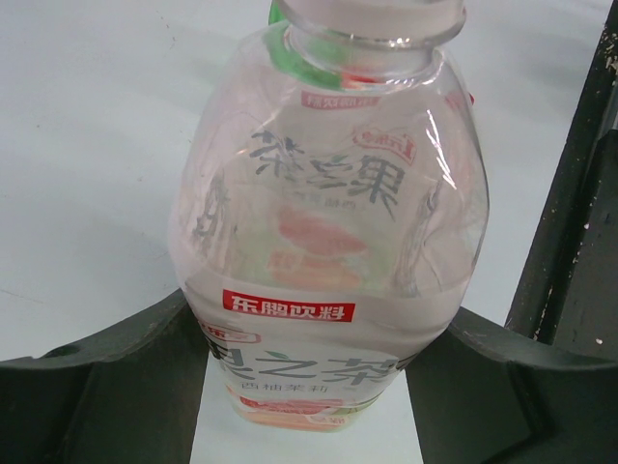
**Checking: how far is the spot at pixel <186, 389> from my camera right now?**
11.0 cm

**Which of these is closer to the viewer: the spot at pixel <554, 416> or the spot at pixel <433, 404>?**
the spot at pixel <554, 416>

**Between the spot at pixel <36, 377> and the spot at pixel <457, 384>, what's closest to the camera?**
the spot at pixel <36, 377>

